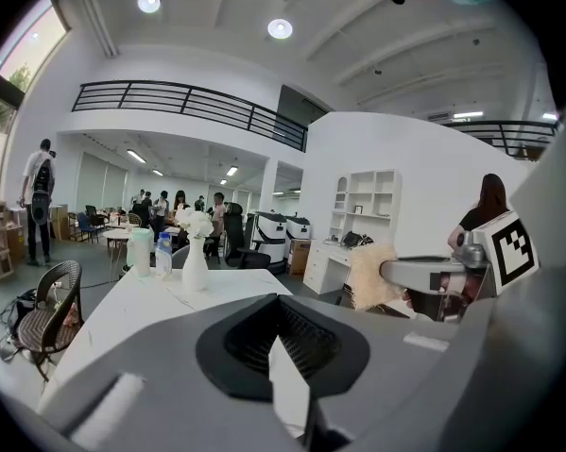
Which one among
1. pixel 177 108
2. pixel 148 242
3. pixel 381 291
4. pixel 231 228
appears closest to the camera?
pixel 381 291

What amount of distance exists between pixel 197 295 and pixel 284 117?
4350mm

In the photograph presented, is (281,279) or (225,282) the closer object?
(225,282)

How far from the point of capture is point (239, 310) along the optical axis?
0.078 metres

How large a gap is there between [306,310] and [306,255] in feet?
8.595

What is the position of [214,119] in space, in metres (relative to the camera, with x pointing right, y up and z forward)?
(-1.488, 2.365, 2.491)

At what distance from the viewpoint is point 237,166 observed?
399.8cm

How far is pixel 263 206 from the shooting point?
3.303 metres

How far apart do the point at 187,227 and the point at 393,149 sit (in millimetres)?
2623

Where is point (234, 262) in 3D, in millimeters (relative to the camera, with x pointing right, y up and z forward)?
(-588, -455, 1659)

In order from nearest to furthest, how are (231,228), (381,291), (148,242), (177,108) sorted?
(381,291)
(148,242)
(231,228)
(177,108)

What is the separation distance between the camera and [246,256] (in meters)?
1.652

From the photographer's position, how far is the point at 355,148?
89.13 inches

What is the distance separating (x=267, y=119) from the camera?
10.361 feet

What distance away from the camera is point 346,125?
243.5 centimetres

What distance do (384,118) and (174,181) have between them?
21.372 ft

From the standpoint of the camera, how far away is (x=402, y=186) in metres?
1.658

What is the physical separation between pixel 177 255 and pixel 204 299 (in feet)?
1.457

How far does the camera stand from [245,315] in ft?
0.239

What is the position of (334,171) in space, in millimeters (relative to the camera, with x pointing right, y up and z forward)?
(1028, 1094, 2683)

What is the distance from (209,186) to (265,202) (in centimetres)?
319.2

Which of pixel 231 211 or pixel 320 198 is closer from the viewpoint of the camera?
pixel 231 211

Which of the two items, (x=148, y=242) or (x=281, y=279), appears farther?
(x=281, y=279)
